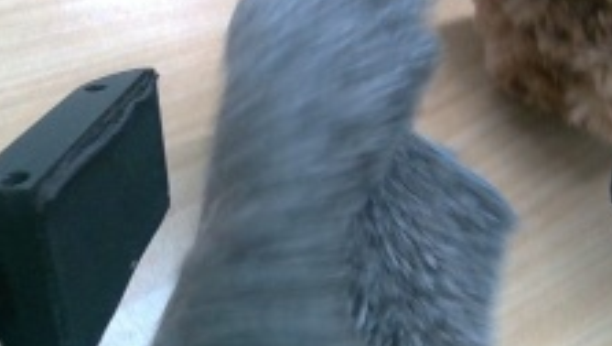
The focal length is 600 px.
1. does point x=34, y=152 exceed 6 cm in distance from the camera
yep
